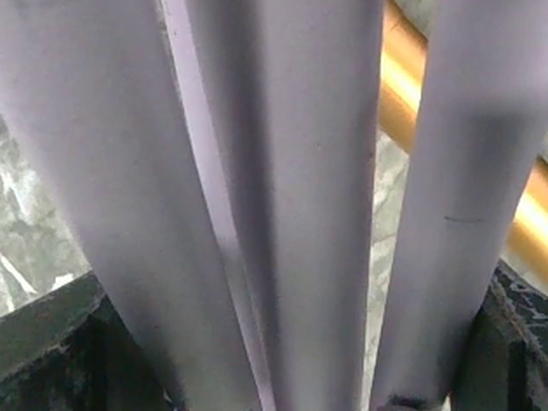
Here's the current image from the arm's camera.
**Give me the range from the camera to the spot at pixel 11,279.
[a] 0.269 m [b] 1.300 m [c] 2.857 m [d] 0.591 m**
[a]

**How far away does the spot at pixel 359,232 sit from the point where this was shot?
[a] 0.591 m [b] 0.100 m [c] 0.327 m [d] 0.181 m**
[b]

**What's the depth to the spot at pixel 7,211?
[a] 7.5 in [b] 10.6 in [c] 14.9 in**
[b]

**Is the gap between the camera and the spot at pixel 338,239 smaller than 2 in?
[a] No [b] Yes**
[a]

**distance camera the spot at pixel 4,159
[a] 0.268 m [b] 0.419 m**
[a]

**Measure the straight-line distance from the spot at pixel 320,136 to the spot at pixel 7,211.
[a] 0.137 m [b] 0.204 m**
[b]

